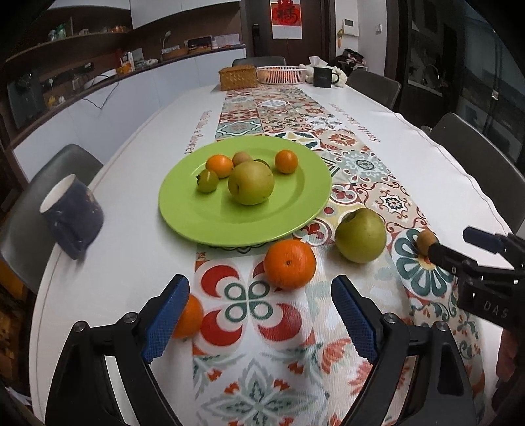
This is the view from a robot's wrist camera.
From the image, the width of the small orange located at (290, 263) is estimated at 4 cm.
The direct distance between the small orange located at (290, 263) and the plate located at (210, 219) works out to 11 cm.
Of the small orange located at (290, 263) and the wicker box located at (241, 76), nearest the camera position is the small orange.
